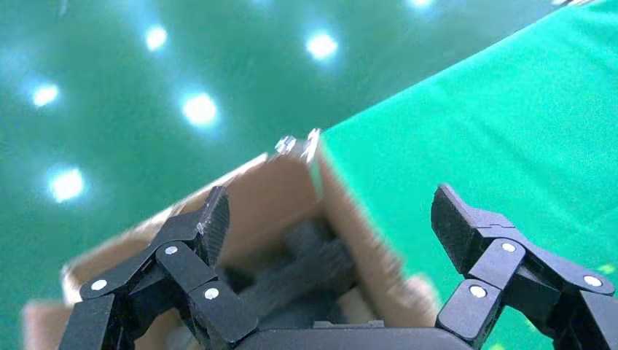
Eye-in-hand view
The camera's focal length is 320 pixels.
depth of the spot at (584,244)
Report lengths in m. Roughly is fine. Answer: Relative to the camera, the spot at (584,244) sits at a depth of 0.39 m.
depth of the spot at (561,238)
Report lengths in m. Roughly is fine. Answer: Relative to the camera, the spot at (561,238) sits at a depth of 0.39 m.
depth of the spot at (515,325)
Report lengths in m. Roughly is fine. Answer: Relative to the camera, the spot at (515,325) sits at a depth of 0.36 m.
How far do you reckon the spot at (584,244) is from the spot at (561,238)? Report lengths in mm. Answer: A string stretched from the spot at (584,244) to the spot at (561,238) would measure 26 mm.
